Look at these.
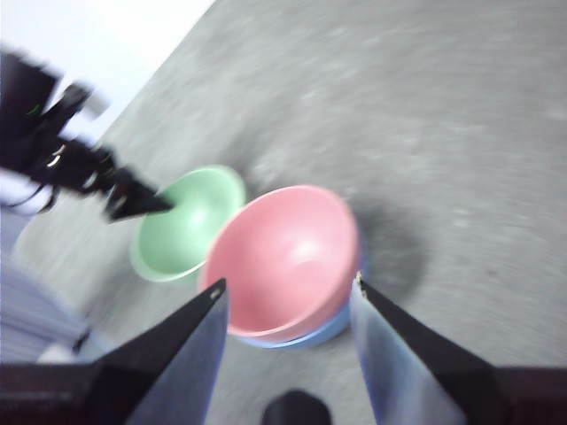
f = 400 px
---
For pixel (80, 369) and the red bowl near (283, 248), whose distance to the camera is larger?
the red bowl near (283, 248)
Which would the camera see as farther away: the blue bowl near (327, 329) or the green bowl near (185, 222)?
the green bowl
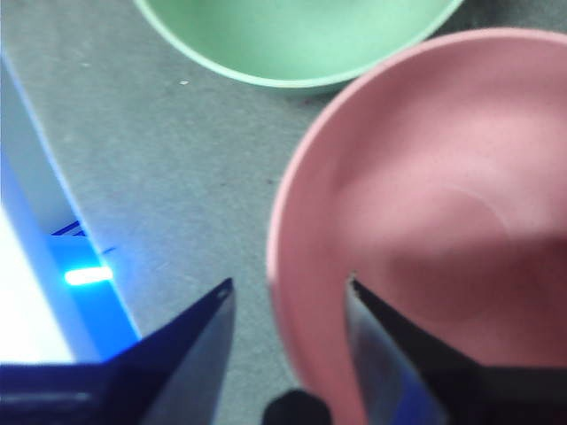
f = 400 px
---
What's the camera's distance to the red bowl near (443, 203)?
around 20.0 cm
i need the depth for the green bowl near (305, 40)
around 20.9 cm
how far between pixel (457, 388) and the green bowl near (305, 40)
around 18.7 cm
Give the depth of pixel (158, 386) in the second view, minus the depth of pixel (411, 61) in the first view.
-45.9 cm
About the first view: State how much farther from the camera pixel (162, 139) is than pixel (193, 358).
around 60.7 cm
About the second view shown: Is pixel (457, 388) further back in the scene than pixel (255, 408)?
no
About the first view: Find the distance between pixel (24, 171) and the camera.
around 39.2 cm
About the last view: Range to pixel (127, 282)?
around 22.5 cm
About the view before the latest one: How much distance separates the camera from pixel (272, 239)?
around 41.6 cm
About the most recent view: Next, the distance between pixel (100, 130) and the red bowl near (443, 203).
around 18.9 cm
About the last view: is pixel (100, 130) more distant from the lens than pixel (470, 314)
yes
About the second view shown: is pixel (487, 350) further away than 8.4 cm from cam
yes
